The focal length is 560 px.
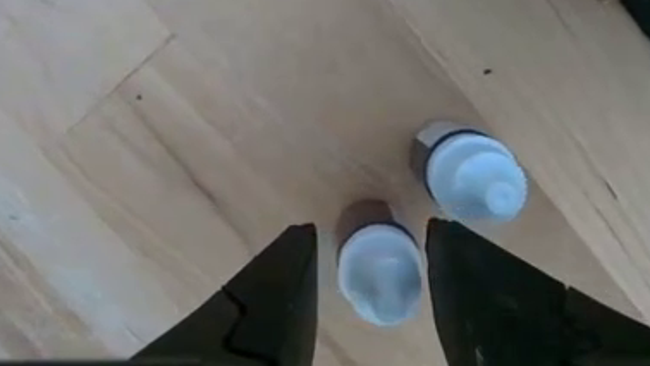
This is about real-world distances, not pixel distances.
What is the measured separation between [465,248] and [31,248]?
117 millimetres

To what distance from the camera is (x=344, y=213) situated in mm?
146

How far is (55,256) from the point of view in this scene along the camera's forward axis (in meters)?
0.15

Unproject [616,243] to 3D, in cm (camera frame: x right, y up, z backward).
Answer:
(7.6, -1.5, -14.7)

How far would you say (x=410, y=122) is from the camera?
0.14m

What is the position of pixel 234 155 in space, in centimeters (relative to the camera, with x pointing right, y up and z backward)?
(-2.3, 0.7, -14.4)

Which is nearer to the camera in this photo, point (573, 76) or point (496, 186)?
point (496, 186)

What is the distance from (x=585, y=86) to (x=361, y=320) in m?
0.08

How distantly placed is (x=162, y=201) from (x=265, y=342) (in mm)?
92

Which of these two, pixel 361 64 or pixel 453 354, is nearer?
pixel 453 354

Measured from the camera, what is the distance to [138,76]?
0.14 m

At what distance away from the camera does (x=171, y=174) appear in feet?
0.48

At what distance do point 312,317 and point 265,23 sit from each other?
3.00 inches

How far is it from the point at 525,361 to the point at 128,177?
110 mm

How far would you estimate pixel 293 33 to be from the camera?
0.452 feet

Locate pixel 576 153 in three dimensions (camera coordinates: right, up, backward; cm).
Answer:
(6.4, 0.8, -14.3)

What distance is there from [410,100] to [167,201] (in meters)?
0.07

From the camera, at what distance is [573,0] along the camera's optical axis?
13.5cm

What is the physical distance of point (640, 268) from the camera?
0.15 metres

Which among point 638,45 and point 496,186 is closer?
point 496,186

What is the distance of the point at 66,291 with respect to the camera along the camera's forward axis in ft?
0.50
